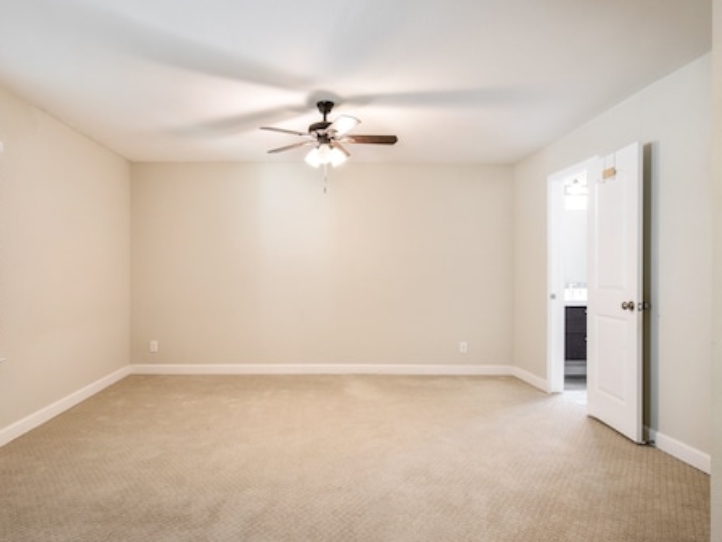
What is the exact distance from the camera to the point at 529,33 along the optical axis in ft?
7.96

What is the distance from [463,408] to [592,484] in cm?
143

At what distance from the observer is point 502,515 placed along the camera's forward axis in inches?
89.6

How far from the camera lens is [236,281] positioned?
5110 millimetres

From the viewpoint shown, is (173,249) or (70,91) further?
(173,249)

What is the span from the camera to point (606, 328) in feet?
12.0

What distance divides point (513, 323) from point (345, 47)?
3899 millimetres

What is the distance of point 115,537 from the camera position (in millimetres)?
1908

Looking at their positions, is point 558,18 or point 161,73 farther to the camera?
point 161,73

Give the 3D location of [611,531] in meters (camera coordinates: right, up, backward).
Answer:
(1.13, -1.19, -2.18)

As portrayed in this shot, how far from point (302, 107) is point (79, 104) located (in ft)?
5.47

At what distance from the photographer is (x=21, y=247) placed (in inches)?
120

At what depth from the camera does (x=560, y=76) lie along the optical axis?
3002 mm

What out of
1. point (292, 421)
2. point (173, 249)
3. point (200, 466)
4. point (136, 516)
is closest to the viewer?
point (136, 516)

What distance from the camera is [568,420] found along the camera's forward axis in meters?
3.81

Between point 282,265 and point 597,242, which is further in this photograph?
point 282,265

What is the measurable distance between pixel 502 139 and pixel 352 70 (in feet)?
6.95

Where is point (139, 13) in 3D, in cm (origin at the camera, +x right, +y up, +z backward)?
(-107, 124, -207)

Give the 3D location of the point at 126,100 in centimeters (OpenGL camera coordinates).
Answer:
(-173, 125, -313)

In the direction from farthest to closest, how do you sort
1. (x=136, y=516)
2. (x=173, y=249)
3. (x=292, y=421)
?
(x=173, y=249) → (x=292, y=421) → (x=136, y=516)

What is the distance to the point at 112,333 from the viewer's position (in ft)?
15.0

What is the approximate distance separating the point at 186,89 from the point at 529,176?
3.65m

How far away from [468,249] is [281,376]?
8.52 ft
